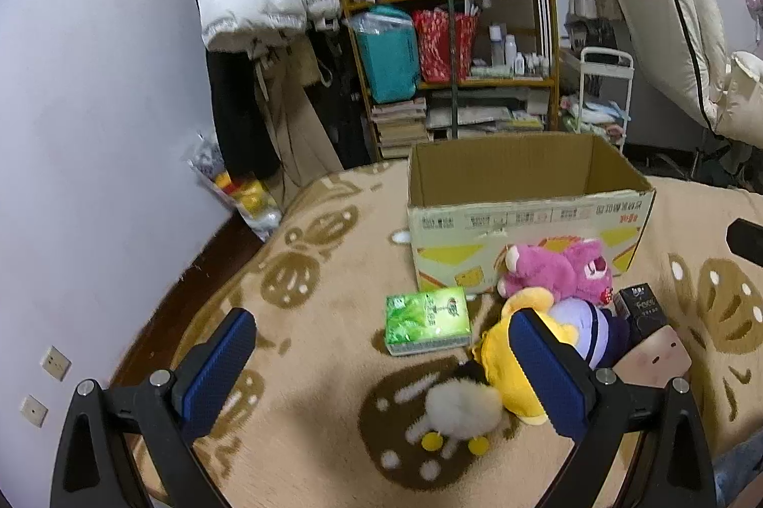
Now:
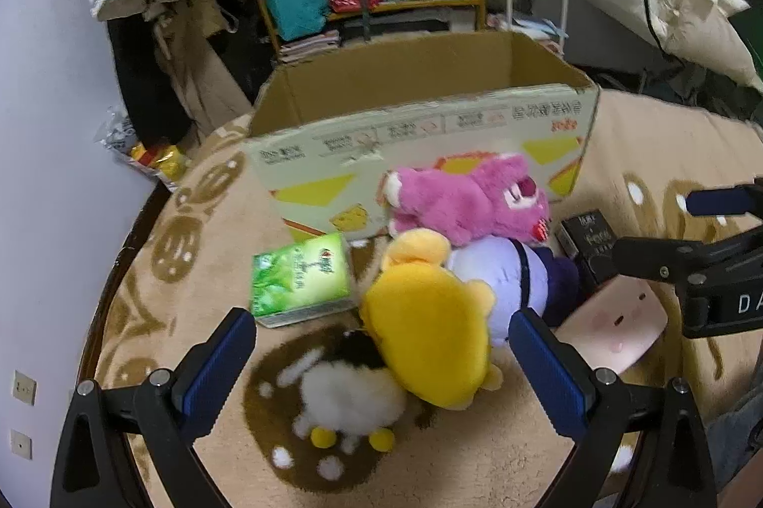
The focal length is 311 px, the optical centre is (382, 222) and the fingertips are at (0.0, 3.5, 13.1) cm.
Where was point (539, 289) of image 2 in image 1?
[602, 337]
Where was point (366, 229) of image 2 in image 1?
[479, 286]
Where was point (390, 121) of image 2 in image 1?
[518, 210]
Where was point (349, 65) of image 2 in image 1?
[468, 153]
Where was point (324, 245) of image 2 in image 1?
[451, 295]
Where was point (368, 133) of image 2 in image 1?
[502, 216]
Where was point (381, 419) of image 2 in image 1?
[484, 427]
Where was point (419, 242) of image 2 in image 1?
[537, 296]
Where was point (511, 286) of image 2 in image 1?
[586, 332]
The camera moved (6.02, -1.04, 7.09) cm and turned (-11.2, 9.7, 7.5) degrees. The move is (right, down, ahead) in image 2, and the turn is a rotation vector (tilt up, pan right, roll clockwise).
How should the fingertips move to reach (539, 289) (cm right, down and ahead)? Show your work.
In image 1: (602, 337)
Lens distortion: too large to triangulate
Depth ≈ 16.8 cm
Right of the camera ≈ 9.5 cm
Down from the camera ≈ 4.0 cm
From the fingertips = (right, down, depth) - fingertips = (9.5, 4.0, 16.8) - (0.0, 3.5, 13.1) = (9.5, 0.5, 3.7) cm
Between the fingers? no
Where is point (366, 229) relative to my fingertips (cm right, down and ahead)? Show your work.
In image 1: (479, 286)
Lens distortion: too large to triangulate
Depth ≈ 24.4 cm
Right of the camera = (x - centre x) × depth / focal length = (366 - 382) × 24.4 / 311 = -1.3 cm
Down from the camera = (y - centre y) × depth / focal length = (229 - 222) × 24.4 / 311 = 0.5 cm
From the fingertips = (right, down, depth) - fingertips = (-1.3, 0.5, 24.4) - (0.0, 3.5, 13.1) = (-1.3, -3.0, 11.3) cm
Between the fingers? no
